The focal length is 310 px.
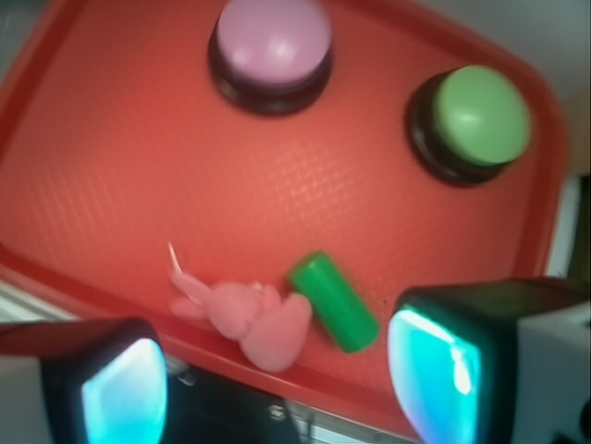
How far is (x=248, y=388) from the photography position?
7.39 inches

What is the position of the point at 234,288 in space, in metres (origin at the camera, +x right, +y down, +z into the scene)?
(-0.028, 0.037, 0.182)

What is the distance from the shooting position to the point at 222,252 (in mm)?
201

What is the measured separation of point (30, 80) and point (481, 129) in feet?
1.012

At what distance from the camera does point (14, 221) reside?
191 millimetres

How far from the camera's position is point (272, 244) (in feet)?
0.672

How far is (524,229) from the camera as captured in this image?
222mm

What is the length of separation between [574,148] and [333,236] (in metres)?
0.212

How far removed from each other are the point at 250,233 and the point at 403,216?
0.109 m

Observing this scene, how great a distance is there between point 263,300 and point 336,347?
63 millimetres

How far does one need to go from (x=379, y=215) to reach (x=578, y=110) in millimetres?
192

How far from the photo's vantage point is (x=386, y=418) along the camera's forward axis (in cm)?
19.0

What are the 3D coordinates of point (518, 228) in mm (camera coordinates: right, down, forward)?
(183, 1, 224)

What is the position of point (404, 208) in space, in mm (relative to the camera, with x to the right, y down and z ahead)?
(88, -13, 217)

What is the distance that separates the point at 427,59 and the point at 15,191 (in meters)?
0.316

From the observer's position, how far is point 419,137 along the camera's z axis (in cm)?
20.8

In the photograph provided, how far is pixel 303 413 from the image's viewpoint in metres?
0.192

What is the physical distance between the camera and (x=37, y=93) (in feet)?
0.653
